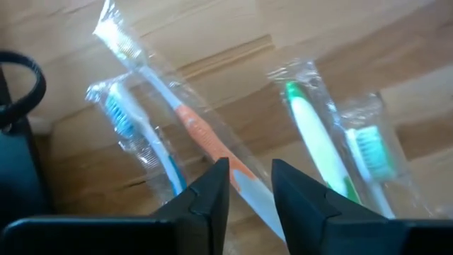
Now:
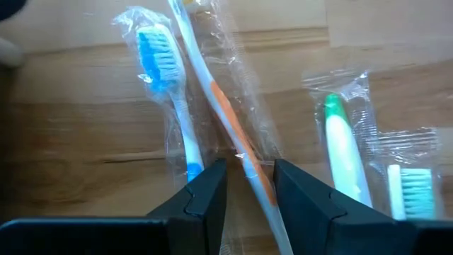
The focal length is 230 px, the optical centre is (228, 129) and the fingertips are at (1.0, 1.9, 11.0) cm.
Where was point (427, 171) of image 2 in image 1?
[374, 129]
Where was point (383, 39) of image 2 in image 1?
[318, 29]
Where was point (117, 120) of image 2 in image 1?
[125, 153]
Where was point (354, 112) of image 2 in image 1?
[312, 92]
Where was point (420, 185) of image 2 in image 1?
[372, 141]
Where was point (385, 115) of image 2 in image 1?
[336, 89]
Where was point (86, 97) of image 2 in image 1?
[101, 142]
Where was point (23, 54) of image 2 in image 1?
[51, 123]
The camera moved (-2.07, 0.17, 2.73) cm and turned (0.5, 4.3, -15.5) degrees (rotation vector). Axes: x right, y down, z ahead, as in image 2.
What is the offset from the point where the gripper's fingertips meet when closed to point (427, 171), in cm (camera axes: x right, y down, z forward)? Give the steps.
Match in image 1: (374, 129)
Lens distortion: small
Without the rotation = (374, 129) rotated by (-0.5, -4.3, 15.5) degrees = (346, 166)
Disparity in x = 346 - 427 = -81 px
Pixels from centre = 346 - 228 = 118 px
Depth = (focal length × move right - pixels from centre × move ahead) / disparity = (230 × (-2.07) - 118 × 2.73) / (-81) = (-476.1 - 322.14) / (-81) = -798.24 / (-81) = 9.9 cm
Right of the camera ≈ 8.7 cm
Down from the camera ≈ 1.8 cm
Offset = (right, down, depth) - fingertips = (8.7, 1.8, 9.9) - (1.0, 1.9, 11.0) = (7.7, -0.1, -1.1) cm
Would the fingertips close on that exact spot? no
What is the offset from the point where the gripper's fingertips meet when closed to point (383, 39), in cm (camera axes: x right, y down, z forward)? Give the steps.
Match in image 1: (318, 29)
Lens distortion: small
Without the rotation = (318, 29) rotated by (-0.5, -4.3, 15.5) degrees = (321, 59)
Disparity in x = 321 - 383 = -62 px
Pixels from centre = 321 - 228 = 93 px
Depth = (focal length × move right - pixels from centre × move ahead) / disparity = (230 × (-2.07) - 93 × 2.73) / (-62) = (-476.1 - 253.89) / (-62) = -729.99 / (-62) = 11.8 cm
Right of the camera ≈ 8.1 cm
Down from the camera ≈ -4.7 cm
Offset = (right, down, depth) - fingertips = (8.1, -4.7, 11.8) - (1.0, 1.9, 11.0) = (7.1, -6.6, 0.8) cm
Would the fingertips close on that exact spot? no
